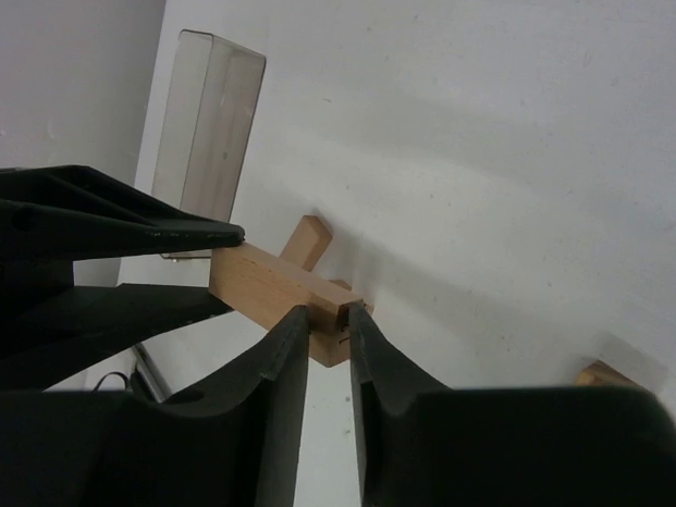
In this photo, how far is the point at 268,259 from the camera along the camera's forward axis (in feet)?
0.571

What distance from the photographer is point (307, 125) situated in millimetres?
390

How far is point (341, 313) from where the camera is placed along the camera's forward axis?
0.144 meters

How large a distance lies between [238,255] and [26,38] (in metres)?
0.649

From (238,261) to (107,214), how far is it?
54 millimetres

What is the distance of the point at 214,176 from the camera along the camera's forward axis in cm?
45.4

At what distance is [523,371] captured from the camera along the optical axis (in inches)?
9.83

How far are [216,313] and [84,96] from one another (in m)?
0.654

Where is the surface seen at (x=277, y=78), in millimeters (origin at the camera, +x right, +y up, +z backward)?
(-60, 172, -424)

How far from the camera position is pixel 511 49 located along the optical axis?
10.09 inches

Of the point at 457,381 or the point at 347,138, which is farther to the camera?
the point at 347,138

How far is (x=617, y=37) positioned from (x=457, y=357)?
0.658 feet

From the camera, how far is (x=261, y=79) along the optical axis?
44.1cm

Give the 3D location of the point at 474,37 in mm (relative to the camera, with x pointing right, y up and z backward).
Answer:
(87, 139, -274)

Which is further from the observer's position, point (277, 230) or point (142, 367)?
point (142, 367)

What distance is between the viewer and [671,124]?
0.659 ft

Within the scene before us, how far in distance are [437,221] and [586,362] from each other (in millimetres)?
123

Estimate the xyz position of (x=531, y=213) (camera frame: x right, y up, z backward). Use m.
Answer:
(0.112, 0.023, -0.247)

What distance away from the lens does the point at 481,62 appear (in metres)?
0.270

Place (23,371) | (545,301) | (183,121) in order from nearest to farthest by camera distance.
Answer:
1. (23,371)
2. (545,301)
3. (183,121)

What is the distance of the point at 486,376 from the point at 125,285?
211mm

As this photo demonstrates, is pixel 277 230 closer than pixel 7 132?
Yes

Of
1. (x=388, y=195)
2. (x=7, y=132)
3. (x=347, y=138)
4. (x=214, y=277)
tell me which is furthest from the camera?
(x=7, y=132)
